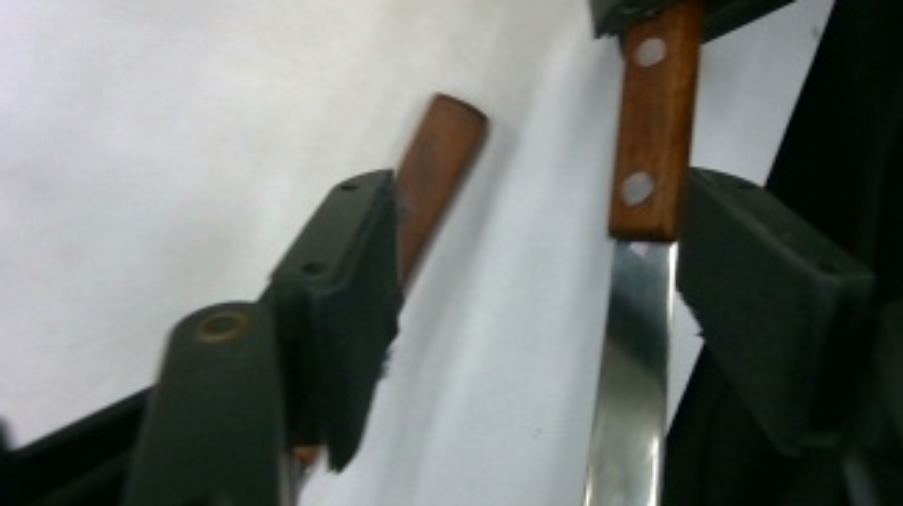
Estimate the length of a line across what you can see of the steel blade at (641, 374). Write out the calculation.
Real size: about 1.0 cm
Opposite edges: (600, 370), (666, 377)
Size in pixels = sqrt((666 - 600)^2 + (377 - 370)^2) = 66 px
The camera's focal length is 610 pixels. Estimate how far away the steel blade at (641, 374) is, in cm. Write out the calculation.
Depth = focal length * real size / size in pixels = 610 * 1.0 / 66 = 9.2 cm
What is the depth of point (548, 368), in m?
0.166
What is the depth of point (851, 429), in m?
0.069
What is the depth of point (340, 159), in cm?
16.1
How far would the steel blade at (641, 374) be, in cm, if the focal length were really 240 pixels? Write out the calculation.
Depth = focal length * real size / size in pixels = 240 * 1.0 / 66 = 3.6 cm
